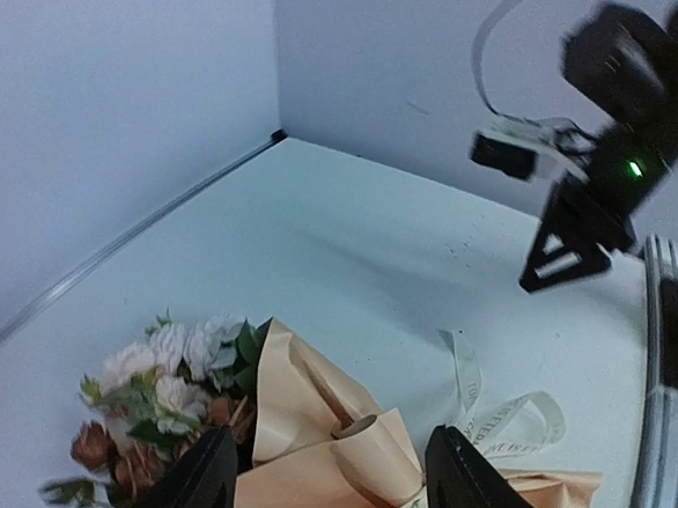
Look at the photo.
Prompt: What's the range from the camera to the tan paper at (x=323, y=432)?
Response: Estimated at 25.9 centimetres.

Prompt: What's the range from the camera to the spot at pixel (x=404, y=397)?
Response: Estimated at 36.1 centimetres.

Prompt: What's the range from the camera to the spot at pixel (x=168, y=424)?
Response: Estimated at 27.9 centimetres.

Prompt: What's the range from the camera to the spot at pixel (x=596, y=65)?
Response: Estimated at 18.2 centimetres.

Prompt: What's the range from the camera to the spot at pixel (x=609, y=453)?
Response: Estimated at 29.5 centimetres.

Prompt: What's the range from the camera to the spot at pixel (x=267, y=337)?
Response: Estimated at 28.9 centimetres.

